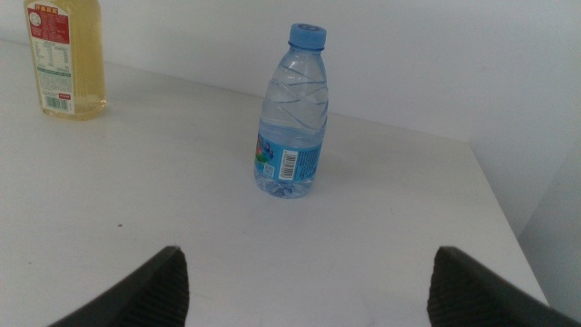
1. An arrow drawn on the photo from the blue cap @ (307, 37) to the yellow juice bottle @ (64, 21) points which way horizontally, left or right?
Left
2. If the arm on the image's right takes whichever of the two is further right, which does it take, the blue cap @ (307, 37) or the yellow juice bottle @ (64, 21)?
The blue cap
